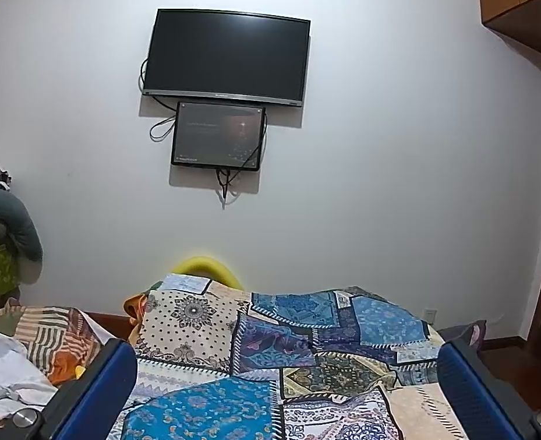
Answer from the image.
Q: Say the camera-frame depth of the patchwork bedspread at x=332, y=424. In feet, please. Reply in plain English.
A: The depth is 1.5 ft.
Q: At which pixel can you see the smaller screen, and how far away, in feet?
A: x=219, y=135, 5.0 ft
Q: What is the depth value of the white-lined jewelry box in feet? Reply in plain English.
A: I'd need a view that shows the white-lined jewelry box, and this one doesn't.
